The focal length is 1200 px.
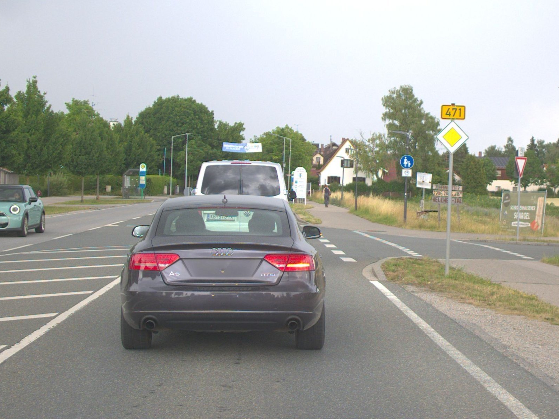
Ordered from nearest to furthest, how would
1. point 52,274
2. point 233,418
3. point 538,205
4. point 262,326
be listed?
point 233,418, point 262,326, point 52,274, point 538,205

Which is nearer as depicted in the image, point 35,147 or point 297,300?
point 297,300

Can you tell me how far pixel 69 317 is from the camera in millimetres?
13452

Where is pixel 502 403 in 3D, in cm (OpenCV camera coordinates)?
(156, 135, 839)

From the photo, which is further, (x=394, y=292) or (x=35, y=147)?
(x=35, y=147)

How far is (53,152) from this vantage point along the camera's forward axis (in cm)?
6700

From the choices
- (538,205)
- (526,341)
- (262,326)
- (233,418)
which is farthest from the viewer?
(538,205)

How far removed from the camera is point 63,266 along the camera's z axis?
2140 centimetres

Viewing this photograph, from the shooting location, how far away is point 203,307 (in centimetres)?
962

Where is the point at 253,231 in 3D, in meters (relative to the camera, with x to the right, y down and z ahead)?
(-0.22, 0.19, 10.04)

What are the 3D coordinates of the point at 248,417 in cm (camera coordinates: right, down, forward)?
(-20, 135, 784)

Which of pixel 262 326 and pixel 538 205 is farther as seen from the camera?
pixel 538 205

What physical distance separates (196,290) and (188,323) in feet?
0.91

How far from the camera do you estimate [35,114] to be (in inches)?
2660

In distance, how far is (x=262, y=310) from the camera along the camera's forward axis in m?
9.64

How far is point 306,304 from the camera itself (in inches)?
381

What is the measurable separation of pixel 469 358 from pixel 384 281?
842 cm

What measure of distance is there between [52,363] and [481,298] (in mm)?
8117

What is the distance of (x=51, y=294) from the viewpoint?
53.0 ft

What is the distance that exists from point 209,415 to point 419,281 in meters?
11.2

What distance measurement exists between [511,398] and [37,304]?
25.5 feet

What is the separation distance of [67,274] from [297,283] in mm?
10397

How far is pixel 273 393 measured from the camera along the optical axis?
8734mm
